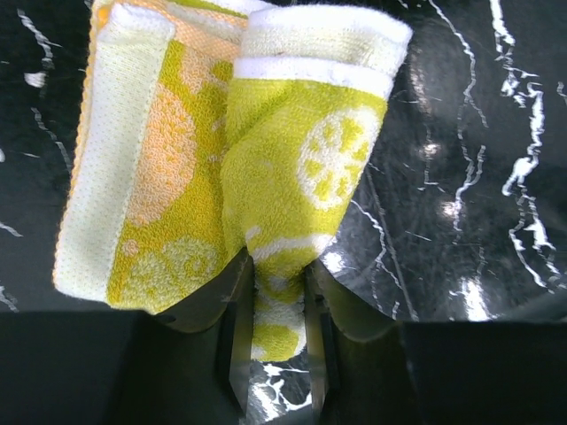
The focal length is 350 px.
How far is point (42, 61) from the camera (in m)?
0.130
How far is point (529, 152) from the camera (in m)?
0.169
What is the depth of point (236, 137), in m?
0.122
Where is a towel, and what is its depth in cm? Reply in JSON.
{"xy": [207, 158], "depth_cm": 13.3}
